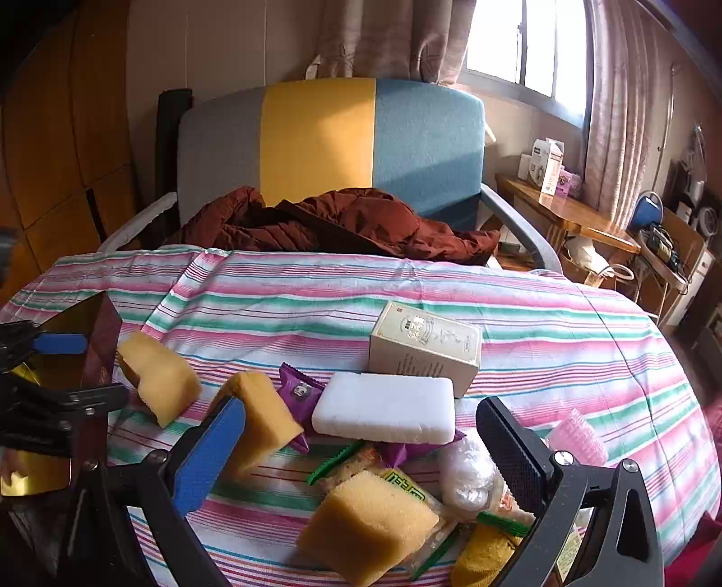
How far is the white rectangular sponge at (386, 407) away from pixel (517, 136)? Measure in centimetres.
132.5 cm
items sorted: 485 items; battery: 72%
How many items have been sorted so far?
485 items
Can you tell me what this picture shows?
Robot grippers reach over a table with a striped cloth, holding sponges, a small box and packaged items, with a chair and a window behind it.
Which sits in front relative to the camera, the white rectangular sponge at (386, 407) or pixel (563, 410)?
The white rectangular sponge at (386, 407)
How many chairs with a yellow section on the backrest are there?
Just one.
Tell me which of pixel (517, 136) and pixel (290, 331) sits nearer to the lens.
Pixel (290, 331)
